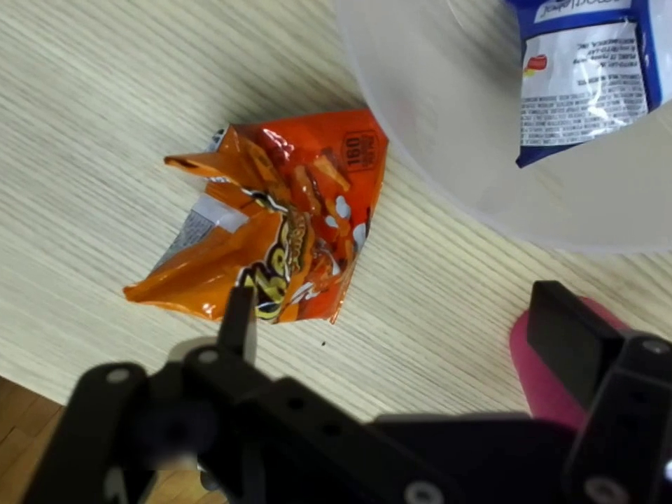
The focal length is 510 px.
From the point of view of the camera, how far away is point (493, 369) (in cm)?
31.1

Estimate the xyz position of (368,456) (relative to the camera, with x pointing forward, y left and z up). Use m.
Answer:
(0.078, -0.005, -0.031)

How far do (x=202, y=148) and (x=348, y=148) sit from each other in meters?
0.073

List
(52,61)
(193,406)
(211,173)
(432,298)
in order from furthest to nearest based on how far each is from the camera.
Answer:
1. (432,298)
2. (52,61)
3. (211,173)
4. (193,406)

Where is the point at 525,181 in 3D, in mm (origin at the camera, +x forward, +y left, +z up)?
(234, -83, 31)

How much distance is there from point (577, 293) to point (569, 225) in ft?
0.252

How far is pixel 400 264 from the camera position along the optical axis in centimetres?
27.4

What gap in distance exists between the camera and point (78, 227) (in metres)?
0.249

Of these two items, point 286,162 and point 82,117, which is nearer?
point 286,162

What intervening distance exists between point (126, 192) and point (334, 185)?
10.7 cm

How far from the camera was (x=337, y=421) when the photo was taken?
89 mm

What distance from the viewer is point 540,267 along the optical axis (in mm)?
279

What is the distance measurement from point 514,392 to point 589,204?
0.137 metres

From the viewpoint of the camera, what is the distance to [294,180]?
20.4cm

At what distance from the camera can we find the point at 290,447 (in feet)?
0.275

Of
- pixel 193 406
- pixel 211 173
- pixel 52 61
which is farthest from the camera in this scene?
pixel 52 61

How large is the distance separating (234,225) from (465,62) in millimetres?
123

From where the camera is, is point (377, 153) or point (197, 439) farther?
point (377, 153)

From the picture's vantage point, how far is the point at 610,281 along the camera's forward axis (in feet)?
0.936

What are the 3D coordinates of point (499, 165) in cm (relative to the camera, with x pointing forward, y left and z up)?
(23.8, -7.3, 3.9)

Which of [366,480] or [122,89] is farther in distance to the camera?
[122,89]

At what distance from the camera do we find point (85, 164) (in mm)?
236

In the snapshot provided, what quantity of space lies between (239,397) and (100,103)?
18.3cm
